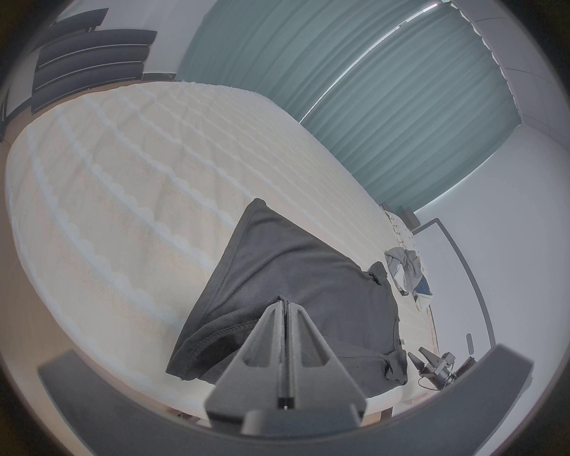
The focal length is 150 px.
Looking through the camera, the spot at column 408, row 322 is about 19.8 inches away.
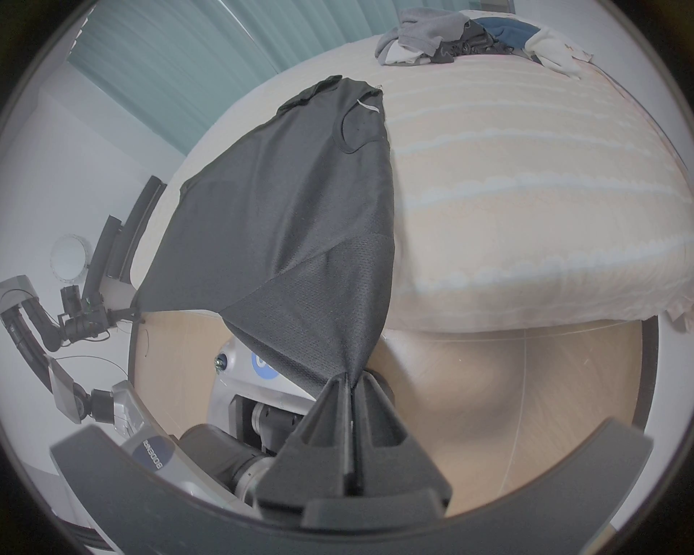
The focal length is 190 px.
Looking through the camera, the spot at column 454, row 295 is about 5.5 inches away.
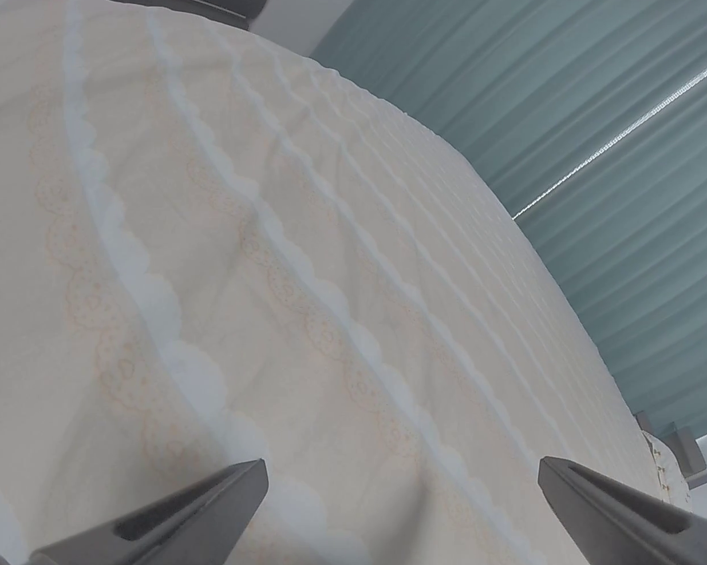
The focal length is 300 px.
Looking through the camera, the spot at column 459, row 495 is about 5.0 inches away.
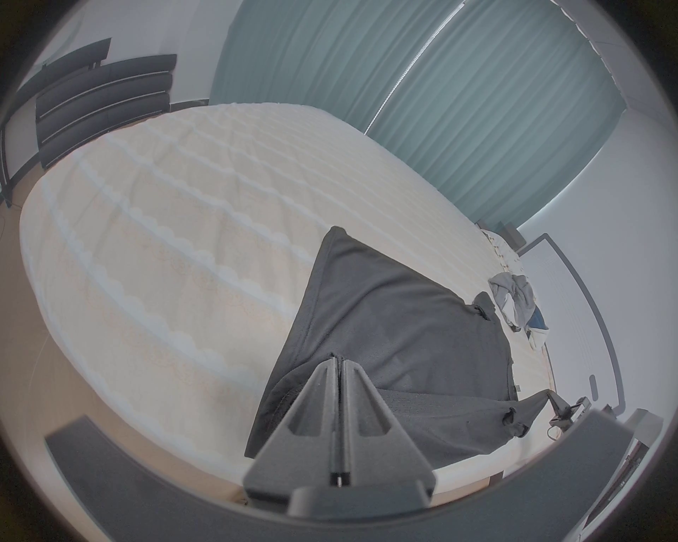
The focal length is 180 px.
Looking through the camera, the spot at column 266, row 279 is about 7.3 inches away.
